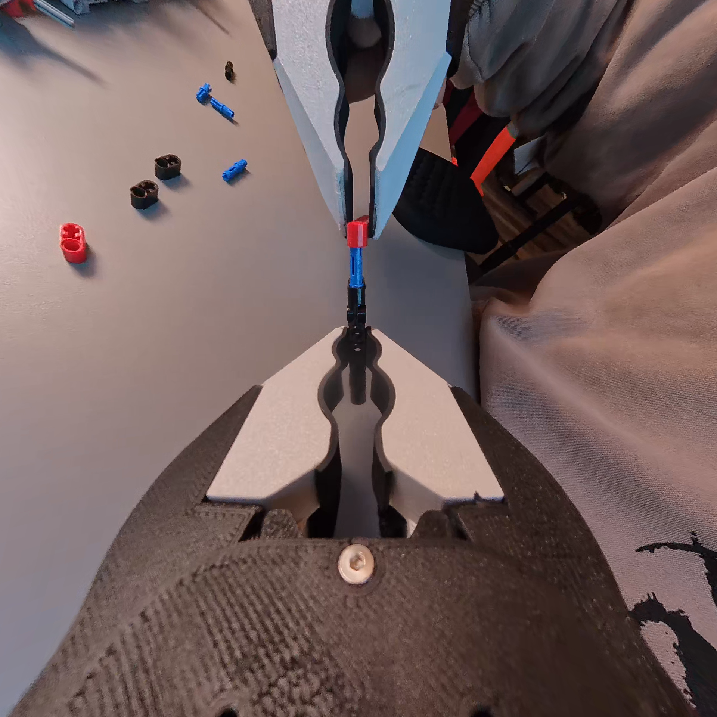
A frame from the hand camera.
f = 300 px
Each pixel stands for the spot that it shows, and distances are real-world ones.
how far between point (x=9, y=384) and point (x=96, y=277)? 53mm
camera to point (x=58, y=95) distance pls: It's roughly 157mm from the lens.
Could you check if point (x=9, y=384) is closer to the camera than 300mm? Yes
